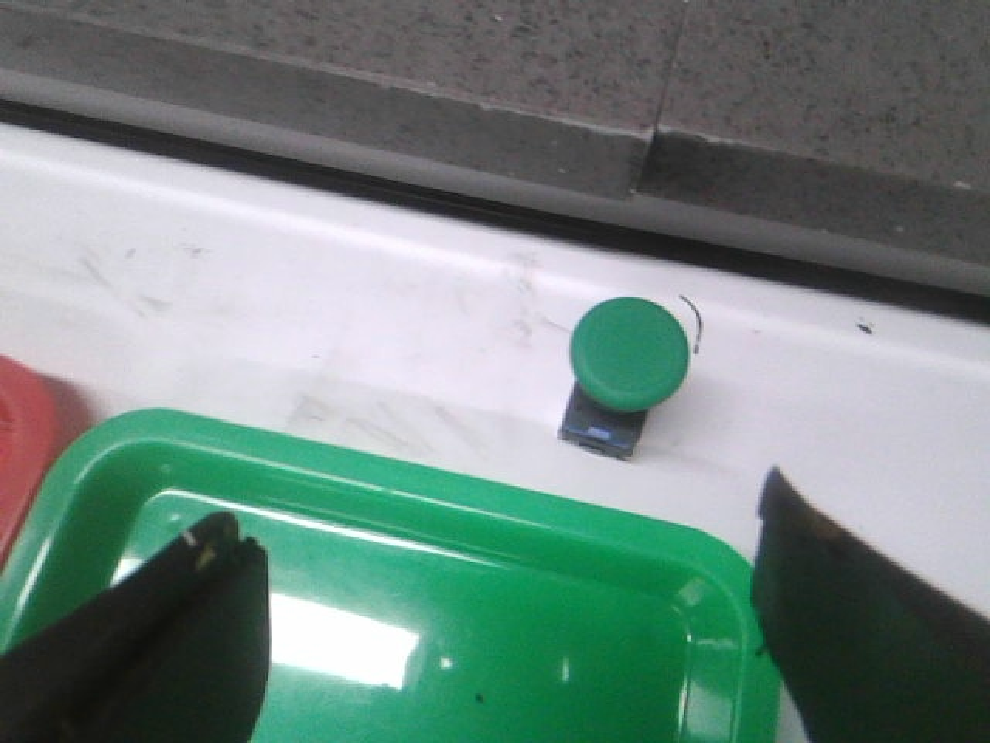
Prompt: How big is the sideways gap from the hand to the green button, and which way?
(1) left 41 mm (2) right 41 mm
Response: 2

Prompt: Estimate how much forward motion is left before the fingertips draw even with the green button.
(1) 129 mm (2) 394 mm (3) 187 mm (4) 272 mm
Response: 1

